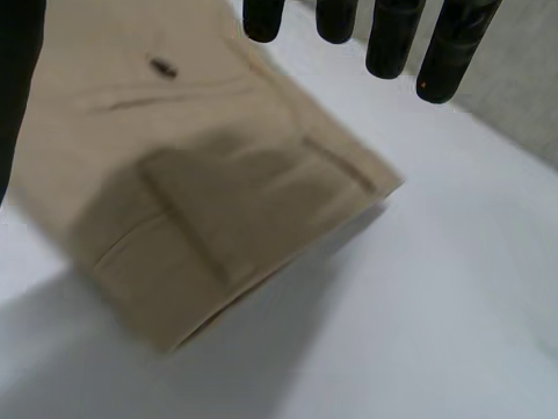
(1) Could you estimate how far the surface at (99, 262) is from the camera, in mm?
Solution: 173 millimetres or so.
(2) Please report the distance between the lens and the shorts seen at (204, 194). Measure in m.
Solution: Estimated at 0.226 metres.
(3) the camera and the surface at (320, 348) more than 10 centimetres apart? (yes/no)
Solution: yes
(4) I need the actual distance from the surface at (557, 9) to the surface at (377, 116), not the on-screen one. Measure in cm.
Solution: Just about 27.9 centimetres.
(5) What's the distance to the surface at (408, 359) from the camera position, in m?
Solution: 0.216 metres, roughly.
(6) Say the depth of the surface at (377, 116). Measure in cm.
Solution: 43.1 centimetres from the camera.
